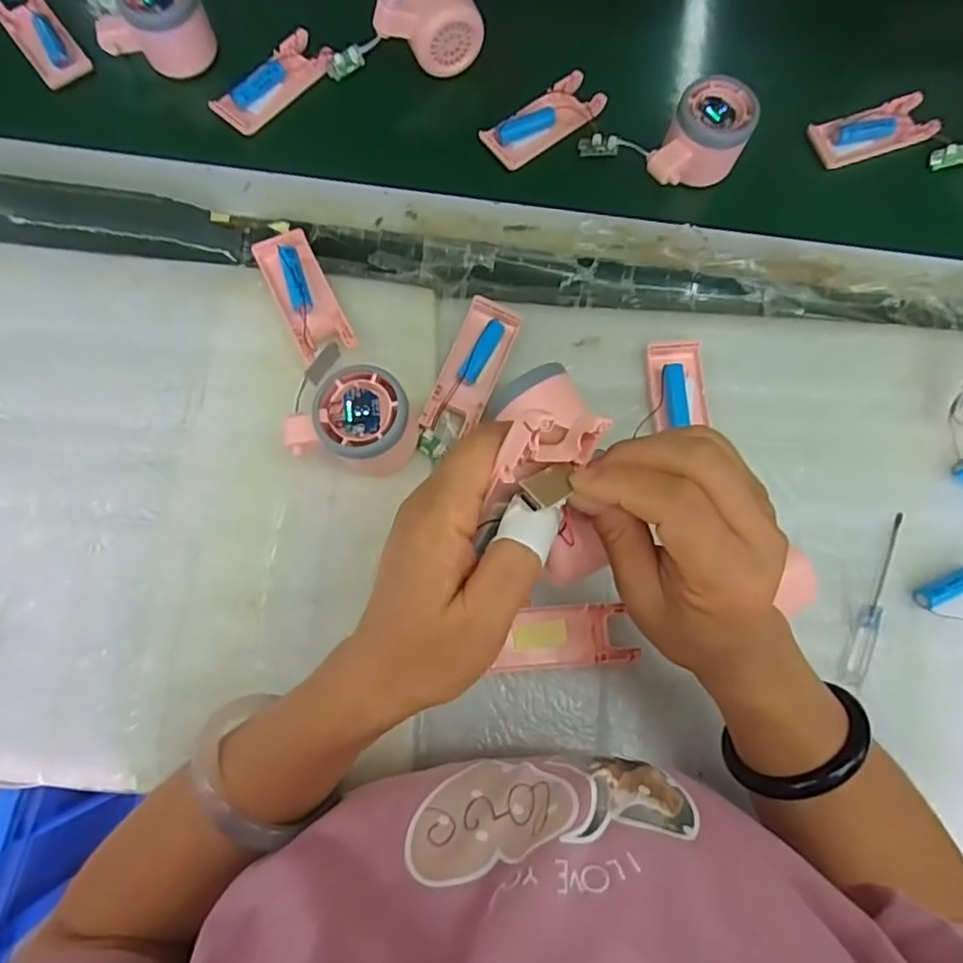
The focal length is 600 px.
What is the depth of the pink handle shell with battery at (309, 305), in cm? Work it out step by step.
Opposite edges: (285, 232), (344, 348)
Actual size ≈ 9.4 cm
Apparent size = sqrt((344 - 285)^2 + (348 - 232)^2) = 130 px
Distance from the camera = focal length * actual size / apparent size = 600 * 9.4 / 130 = 43.4 cm
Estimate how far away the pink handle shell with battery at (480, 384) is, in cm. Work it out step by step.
Opposite edges: (507, 308), (445, 446)
Actual size ≈ 10.7 cm
Apparent size = sqrt((507 - 445)^2 + (446 - 308)^2) = 151 px
Distance from the camera = focal length * actual size / apparent size = 600 * 10.7 / 151 = 42.5 cm
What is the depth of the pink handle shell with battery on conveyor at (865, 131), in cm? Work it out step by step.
Opposite edges: (817, 157), (938, 119)
Actual size ≈ 10.3 cm
Apparent size = sqrt((938 - 817)^2 + (157 - 119)^2) = 127 px
Distance from the camera = focal length * actual size / apparent size = 600 * 10.3 / 127 = 48.7 cm
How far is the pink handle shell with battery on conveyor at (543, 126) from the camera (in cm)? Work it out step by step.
Opposite edges: (498, 161), (603, 93)
Actual size ≈ 10.1 cm
Apparent size = sqrt((603 - 498)^2 + (161 - 93)^2) = 125 px
Distance from the camera = focal length * actual size / apparent size = 600 * 10.1 / 125 = 48.5 cm
